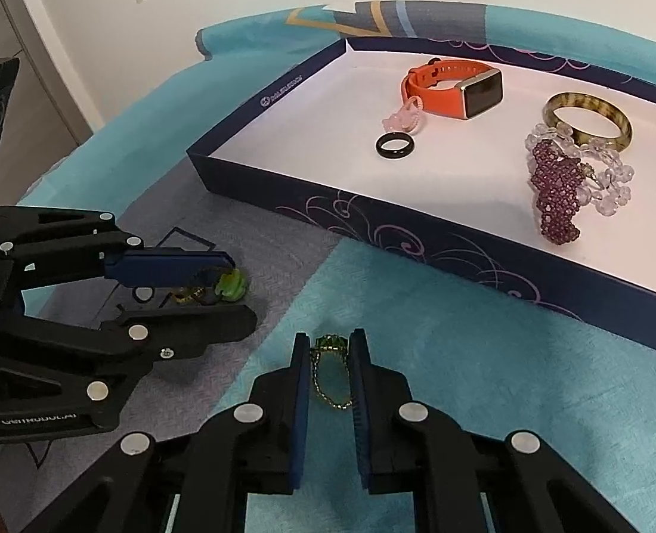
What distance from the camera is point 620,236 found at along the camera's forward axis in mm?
129

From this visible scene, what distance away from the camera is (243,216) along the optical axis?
0.199m

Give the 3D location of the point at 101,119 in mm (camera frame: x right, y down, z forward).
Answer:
(-853, -544, 1099)

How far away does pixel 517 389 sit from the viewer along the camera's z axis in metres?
0.108

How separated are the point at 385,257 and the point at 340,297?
0.088 feet

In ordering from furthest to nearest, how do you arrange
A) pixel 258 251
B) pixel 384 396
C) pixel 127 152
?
pixel 127 152 → pixel 258 251 → pixel 384 396

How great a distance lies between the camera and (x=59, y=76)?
0.910 meters

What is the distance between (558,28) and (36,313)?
46.4 cm

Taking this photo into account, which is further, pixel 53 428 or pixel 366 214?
pixel 366 214

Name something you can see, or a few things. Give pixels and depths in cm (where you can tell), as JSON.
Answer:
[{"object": "tray", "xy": [503, 259], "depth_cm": 11.7}, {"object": "green-stone gold chain", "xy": [331, 367]}]

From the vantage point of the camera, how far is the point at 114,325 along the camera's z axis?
111 mm

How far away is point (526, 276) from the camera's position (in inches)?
4.57

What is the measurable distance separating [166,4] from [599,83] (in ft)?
2.172

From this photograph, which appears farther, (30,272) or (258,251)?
(258,251)

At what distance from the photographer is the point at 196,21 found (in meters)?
0.482

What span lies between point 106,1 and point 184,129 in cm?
65.5

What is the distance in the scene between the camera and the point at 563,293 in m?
0.110

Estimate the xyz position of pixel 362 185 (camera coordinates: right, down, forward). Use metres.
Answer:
(0.018, -0.042, 0.189)
